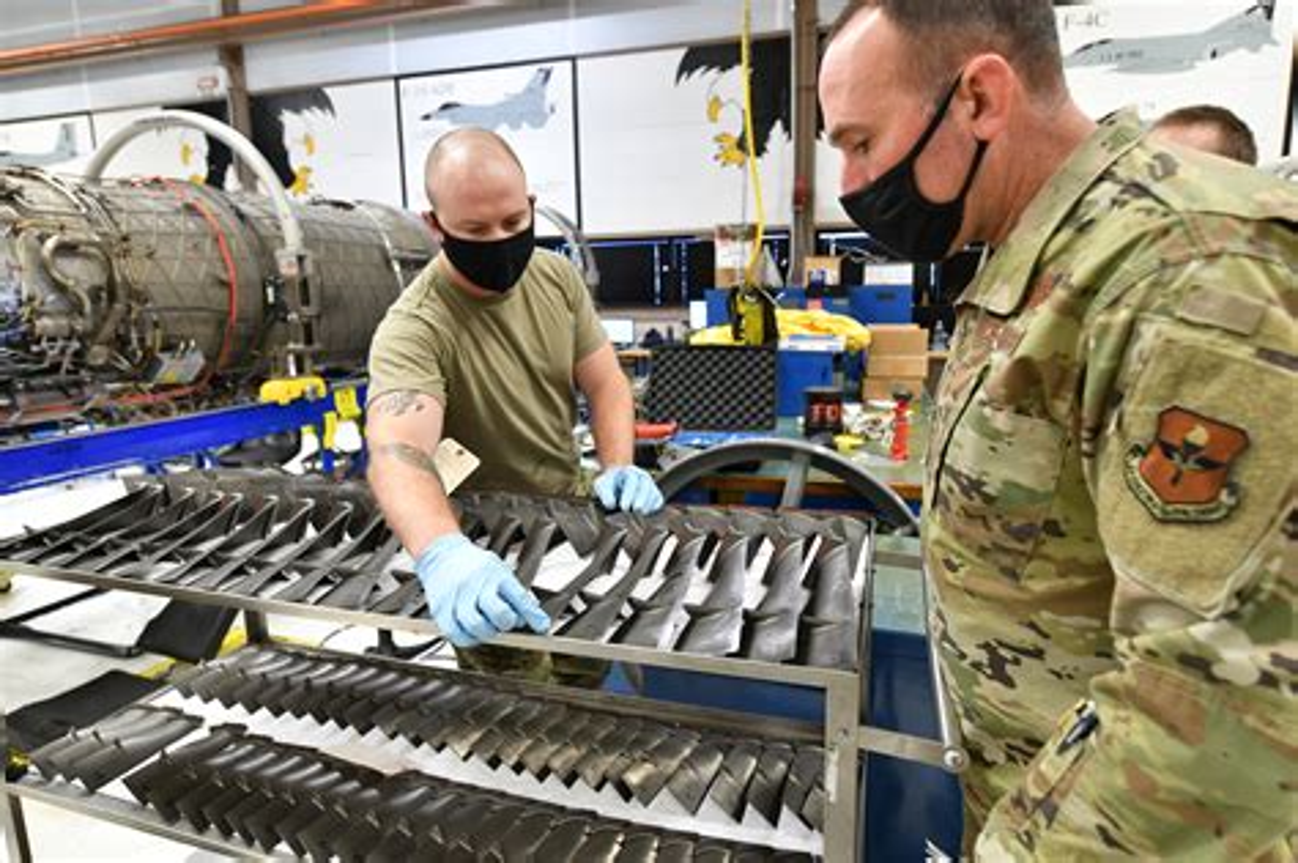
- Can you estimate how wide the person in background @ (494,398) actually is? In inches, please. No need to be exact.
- About 16 inches across.
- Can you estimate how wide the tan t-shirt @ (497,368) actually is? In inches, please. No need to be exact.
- About 17 inches across.
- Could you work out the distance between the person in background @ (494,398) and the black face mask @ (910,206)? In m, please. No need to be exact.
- I get 0.81 meters.
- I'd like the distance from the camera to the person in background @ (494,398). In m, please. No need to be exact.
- It's about 1.43 meters away.
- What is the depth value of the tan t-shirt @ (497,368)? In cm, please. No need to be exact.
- Depth: 142 centimeters.
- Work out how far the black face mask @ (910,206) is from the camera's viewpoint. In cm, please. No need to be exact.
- 80 centimeters.
